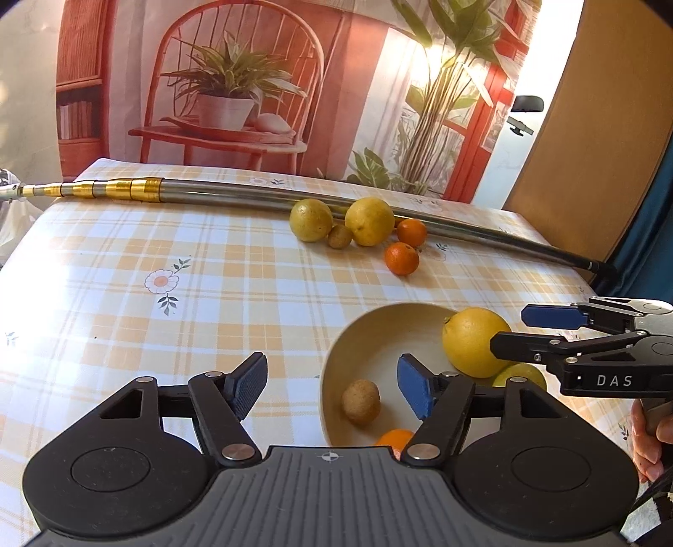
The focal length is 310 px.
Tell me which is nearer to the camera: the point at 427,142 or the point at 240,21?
the point at 240,21

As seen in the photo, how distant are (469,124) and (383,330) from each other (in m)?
0.715

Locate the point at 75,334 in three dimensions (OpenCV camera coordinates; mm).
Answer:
(-198, 39, 182)

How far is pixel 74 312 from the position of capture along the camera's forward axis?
19.5 centimetres

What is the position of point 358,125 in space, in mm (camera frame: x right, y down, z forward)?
(67, -388, 700)

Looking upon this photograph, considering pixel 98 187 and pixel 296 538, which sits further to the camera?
pixel 98 187

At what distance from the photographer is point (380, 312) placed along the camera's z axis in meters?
0.245

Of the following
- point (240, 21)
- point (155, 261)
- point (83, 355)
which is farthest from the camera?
point (240, 21)

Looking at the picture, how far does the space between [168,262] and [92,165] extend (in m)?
0.334

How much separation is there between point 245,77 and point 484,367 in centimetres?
72.1

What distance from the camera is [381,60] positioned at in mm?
585

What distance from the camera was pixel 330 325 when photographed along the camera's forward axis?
0.261m

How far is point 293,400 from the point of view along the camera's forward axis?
0.658 ft

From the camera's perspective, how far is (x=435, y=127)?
2.300ft

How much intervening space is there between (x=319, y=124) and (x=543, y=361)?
0.709 meters

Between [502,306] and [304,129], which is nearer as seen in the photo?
[502,306]

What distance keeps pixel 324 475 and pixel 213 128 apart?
788mm

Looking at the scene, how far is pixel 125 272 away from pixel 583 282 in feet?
2.391

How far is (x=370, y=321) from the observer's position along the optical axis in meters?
0.238

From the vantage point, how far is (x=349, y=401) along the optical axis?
18.6 cm

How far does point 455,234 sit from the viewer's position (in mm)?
425

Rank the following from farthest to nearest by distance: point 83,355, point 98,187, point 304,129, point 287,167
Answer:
1. point 287,167
2. point 304,129
3. point 98,187
4. point 83,355

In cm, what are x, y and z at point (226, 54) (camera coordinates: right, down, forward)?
(-23.4, -51.4, 53.9)
